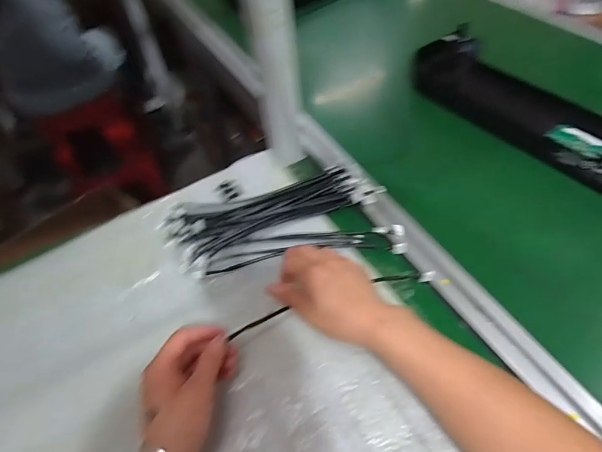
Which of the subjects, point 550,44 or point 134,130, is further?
point 134,130

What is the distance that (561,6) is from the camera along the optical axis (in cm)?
106.9

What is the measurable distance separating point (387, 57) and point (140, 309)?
1.224 meters

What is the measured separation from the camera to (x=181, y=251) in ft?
1.552

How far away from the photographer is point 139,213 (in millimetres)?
508

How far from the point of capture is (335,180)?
53.4 cm

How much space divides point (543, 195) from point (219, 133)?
1208mm

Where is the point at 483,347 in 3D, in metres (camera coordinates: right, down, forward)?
(0.189, 0.126, 0.389)

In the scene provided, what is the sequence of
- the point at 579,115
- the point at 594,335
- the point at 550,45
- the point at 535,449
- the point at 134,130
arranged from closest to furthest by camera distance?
the point at 535,449
the point at 594,335
the point at 579,115
the point at 550,45
the point at 134,130

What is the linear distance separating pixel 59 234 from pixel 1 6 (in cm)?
70.4

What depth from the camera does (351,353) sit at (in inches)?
15.09

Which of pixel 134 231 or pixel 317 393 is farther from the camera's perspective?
pixel 134 231

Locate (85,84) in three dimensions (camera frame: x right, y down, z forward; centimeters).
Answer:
(-79.0, -51.9, 144.7)

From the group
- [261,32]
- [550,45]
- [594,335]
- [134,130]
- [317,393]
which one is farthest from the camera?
[134,130]

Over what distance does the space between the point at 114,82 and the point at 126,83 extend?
3.54 inches

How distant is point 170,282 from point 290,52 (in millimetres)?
316

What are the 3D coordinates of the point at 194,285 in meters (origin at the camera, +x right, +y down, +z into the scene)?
(-0.125, 0.071, 0.456)

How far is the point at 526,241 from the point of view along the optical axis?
543 millimetres

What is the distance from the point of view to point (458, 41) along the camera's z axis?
753 millimetres

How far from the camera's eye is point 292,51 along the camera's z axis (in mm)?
479

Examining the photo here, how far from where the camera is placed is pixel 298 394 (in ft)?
1.198

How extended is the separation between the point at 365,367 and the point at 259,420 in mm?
112

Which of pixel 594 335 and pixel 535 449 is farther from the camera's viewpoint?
pixel 594 335
